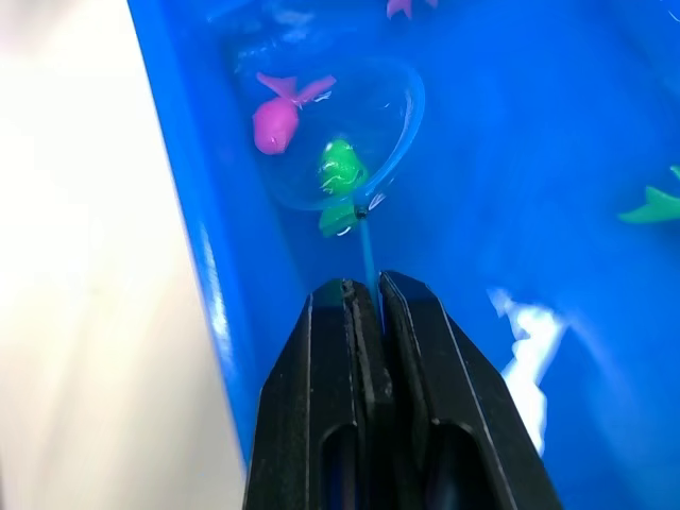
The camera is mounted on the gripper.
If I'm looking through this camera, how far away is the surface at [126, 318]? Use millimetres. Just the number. 187
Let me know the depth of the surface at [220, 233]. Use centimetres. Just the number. 11.9
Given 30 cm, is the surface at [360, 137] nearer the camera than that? yep
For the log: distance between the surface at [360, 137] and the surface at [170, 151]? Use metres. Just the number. 0.073
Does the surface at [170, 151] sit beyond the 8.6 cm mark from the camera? yep
